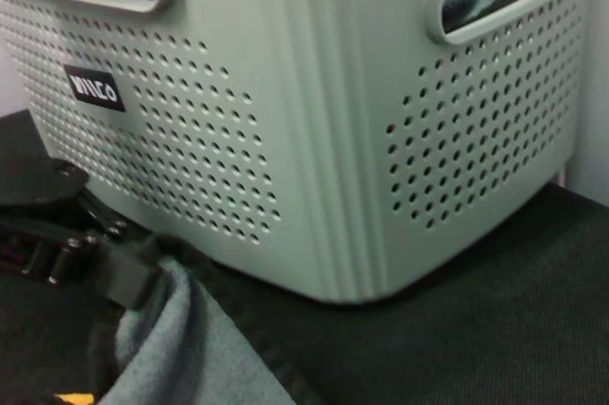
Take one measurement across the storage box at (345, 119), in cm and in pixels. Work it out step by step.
Real size ≈ 35.3 cm
Edge pixels: (33, 119), (577, 119)
Apparent size = 577 - 33 = 544 px
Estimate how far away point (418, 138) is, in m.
0.33
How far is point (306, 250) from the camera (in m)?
0.35
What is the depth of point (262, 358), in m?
0.33
